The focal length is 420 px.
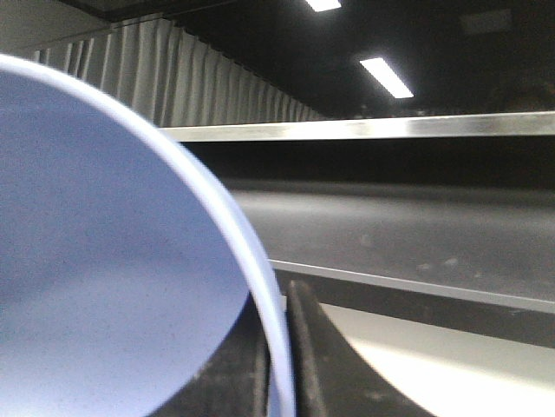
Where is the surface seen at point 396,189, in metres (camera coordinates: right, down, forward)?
(0.091, -0.008, 0.335)

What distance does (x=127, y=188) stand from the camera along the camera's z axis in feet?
0.448

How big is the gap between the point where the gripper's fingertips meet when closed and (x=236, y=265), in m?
0.024

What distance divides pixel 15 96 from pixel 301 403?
0.342 feet

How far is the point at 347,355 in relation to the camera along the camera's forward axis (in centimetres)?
7.8

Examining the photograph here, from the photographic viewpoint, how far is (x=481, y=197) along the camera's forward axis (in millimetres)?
306

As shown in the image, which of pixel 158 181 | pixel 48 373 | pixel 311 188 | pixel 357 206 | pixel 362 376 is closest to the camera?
pixel 362 376

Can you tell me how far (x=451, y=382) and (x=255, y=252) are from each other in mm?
284

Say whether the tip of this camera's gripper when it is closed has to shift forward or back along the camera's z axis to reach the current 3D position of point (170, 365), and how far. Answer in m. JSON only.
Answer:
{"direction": "forward", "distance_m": 0.030}

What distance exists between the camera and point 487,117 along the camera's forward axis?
262 mm

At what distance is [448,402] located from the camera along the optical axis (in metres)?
0.313

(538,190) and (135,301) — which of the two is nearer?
(135,301)

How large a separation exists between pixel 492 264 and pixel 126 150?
0.815 ft

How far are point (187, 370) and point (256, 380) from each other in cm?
8.5

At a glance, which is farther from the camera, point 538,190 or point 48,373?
point 538,190

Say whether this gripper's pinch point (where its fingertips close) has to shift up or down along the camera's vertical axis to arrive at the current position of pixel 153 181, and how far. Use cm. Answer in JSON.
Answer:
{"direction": "up", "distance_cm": 3.7}

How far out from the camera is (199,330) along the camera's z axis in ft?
0.472

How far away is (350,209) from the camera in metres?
0.347

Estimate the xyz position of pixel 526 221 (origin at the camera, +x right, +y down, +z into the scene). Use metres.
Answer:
(0.165, 0.015, 0.287)

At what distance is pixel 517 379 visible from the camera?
298 mm

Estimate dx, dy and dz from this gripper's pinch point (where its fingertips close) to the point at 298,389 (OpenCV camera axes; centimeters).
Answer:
(0.3, 0.4, -3.8)

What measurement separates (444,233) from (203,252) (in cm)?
22.0

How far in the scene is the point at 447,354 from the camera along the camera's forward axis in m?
0.320

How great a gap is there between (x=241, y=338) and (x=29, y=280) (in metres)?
0.105

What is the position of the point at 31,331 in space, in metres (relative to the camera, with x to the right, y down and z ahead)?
(-0.089, 0.047, 0.152)

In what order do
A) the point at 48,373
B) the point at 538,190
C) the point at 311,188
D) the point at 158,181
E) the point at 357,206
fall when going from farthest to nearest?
the point at 311,188
the point at 357,206
the point at 538,190
the point at 48,373
the point at 158,181

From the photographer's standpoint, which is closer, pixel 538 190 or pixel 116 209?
pixel 116 209
